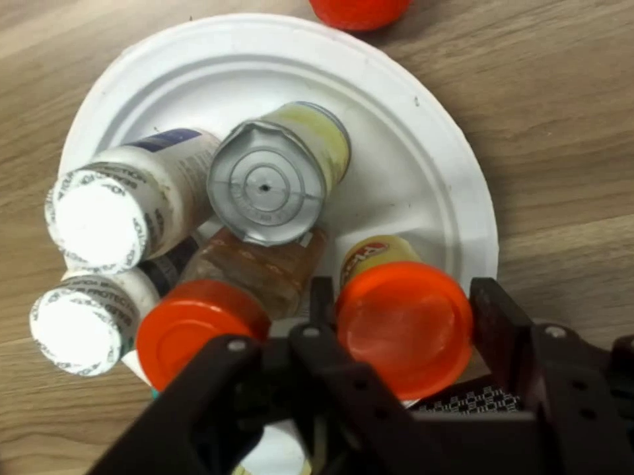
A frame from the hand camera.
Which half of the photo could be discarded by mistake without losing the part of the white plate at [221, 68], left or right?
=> right
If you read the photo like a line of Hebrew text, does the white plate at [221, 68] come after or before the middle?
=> after
